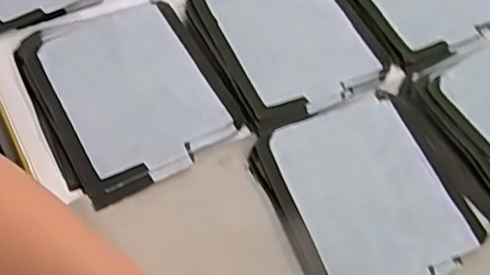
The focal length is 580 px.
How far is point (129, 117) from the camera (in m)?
0.423
